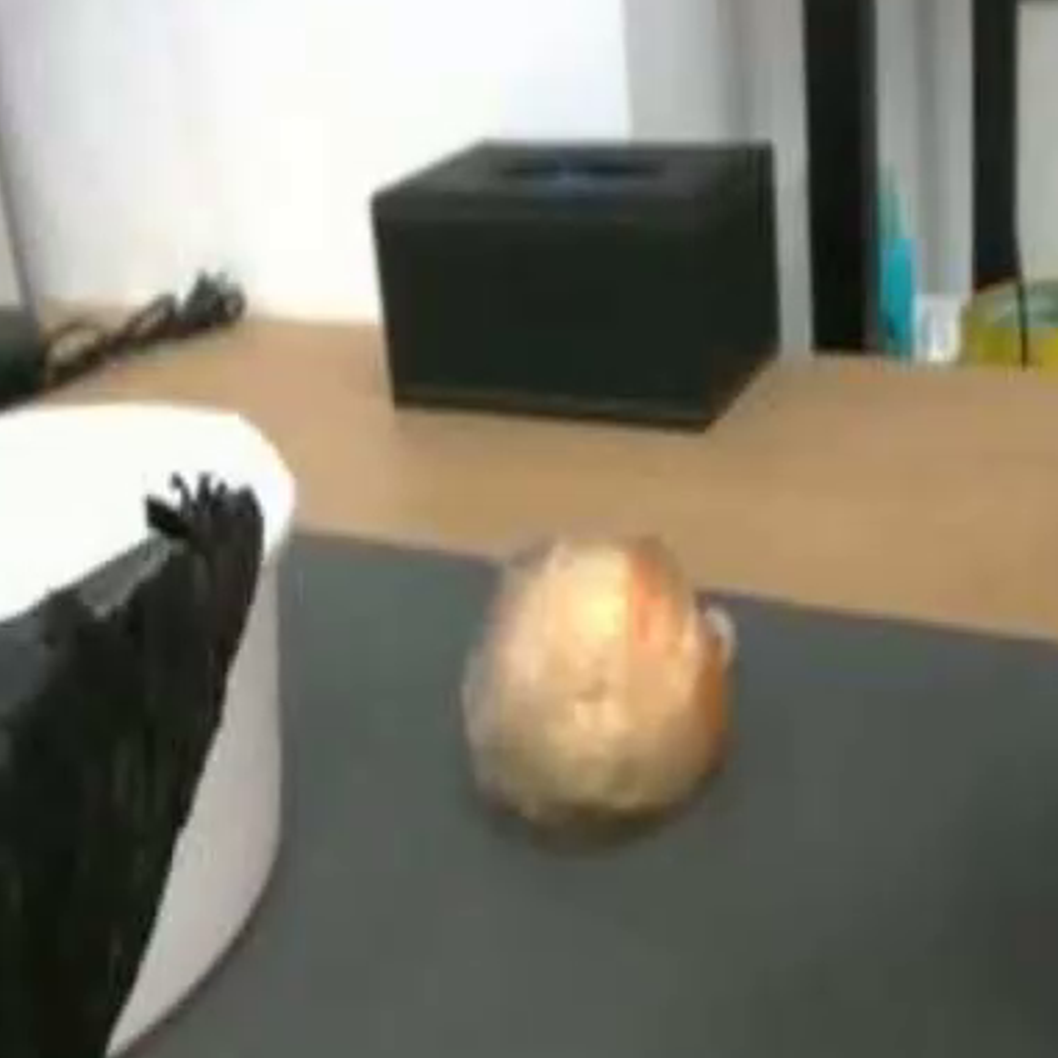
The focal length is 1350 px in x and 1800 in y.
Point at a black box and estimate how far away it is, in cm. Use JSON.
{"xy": [562, 279], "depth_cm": 72.2}
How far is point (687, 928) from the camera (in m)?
0.401
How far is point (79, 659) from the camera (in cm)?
9.4
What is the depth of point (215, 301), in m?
0.942
